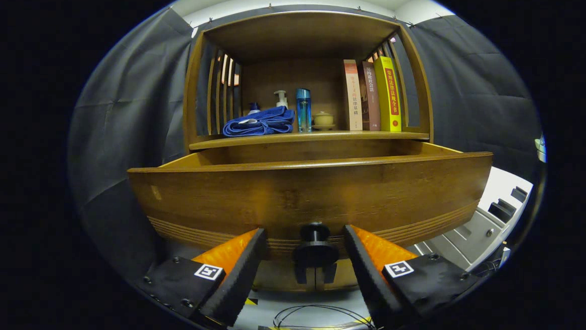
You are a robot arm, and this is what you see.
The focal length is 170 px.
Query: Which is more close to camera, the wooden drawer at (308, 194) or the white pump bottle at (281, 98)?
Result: The wooden drawer is closer.
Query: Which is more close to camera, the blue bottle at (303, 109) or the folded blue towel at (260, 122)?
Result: The folded blue towel is closer.
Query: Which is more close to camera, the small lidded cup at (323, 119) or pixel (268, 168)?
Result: Pixel (268, 168) is closer.
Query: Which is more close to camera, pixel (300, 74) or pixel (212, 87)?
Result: Pixel (212, 87) is closer.
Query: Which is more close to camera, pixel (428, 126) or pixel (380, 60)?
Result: Pixel (428, 126) is closer.
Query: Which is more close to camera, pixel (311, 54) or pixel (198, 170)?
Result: Pixel (198, 170) is closer.
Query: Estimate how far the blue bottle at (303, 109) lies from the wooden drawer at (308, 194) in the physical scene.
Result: 51.0cm
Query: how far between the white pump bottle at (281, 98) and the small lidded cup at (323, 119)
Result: approx 19.6cm
